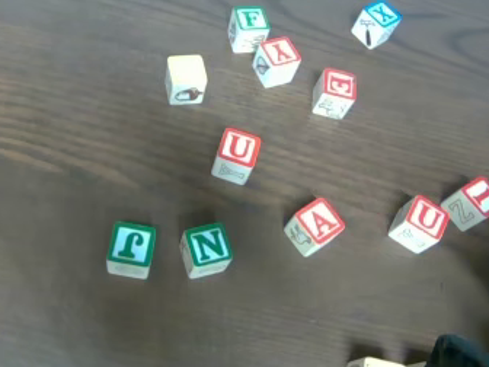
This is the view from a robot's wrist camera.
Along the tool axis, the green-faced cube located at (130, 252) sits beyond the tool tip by 0.206 m.
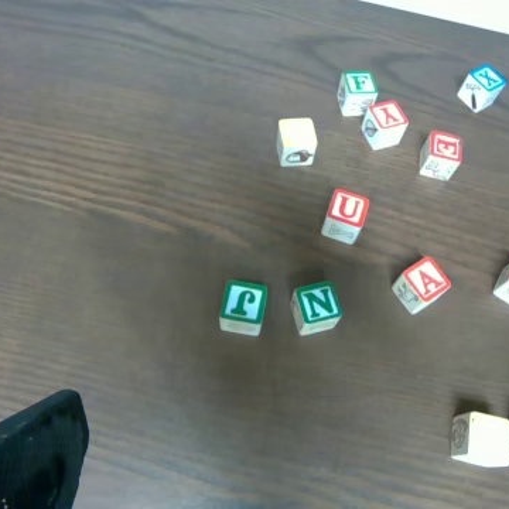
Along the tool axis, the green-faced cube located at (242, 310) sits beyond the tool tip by 0.206 m.
